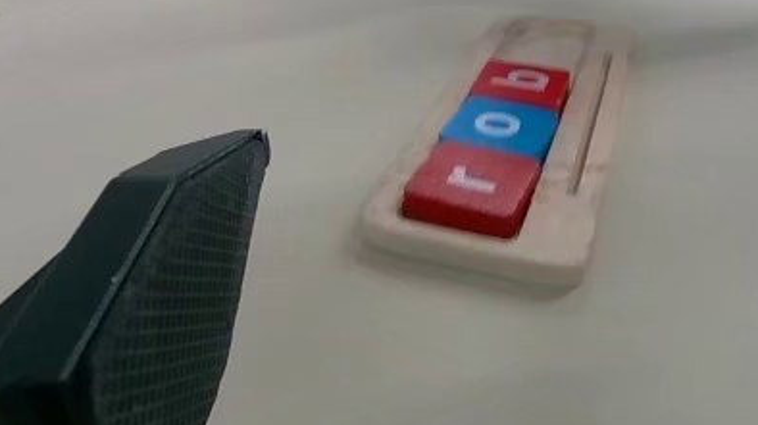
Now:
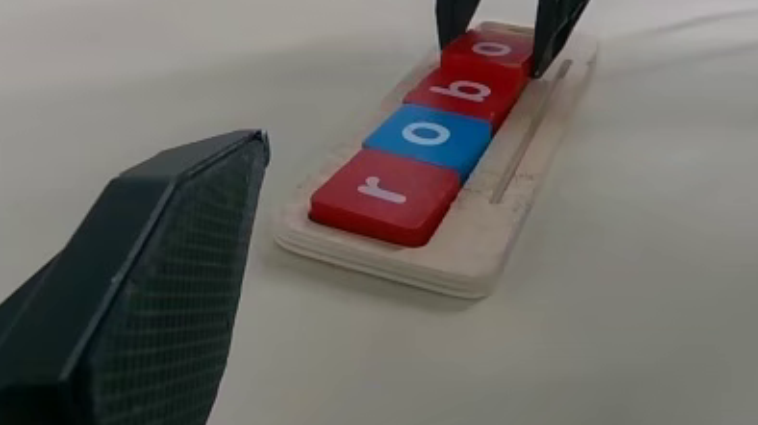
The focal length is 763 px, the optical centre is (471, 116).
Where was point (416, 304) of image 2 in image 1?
[512, 297]
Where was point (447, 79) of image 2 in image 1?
[505, 70]
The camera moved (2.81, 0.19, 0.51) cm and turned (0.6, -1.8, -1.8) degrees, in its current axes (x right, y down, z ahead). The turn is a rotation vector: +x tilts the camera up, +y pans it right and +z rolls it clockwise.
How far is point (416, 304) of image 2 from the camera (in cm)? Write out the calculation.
In image 1: (512, 297)
Lens distortion: small
Corrected for the turn = (512, 297) rotated by (-0.6, 1.8, 1.8) degrees = (530, 307)
Parallax in x = 530 − 416 = 114 px
Pixels from centre = 530 − 471 = 59 px
Depth = (focal length × move right − pixels from centre × move ahead) ÷ parallax = (763 × 2.81 − 59 × 0.51) ÷ 114 = (2144.03 − 30.09) ÷ 114 = 2113.94 ÷ 114 = 18.5 cm
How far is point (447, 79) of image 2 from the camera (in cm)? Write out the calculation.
In image 1: (505, 70)
Lens distortion: small
Corrected for the turn = (505, 70) rotated by (-0.6, 1.8, 1.8) degrees = (530, 79)
Parallax in x = 530 − 447 = 83 px
Pixels from centre = 530 − 471 = 59 px
Depth = (focal length × move right − pixels from centre × move ahead) ÷ parallax = (763 × 2.81 − 59 × 0.51) ÷ 83 = (2144.03 − 30.09) ÷ 83 = 2113.94 ÷ 83 = 25.5 cm
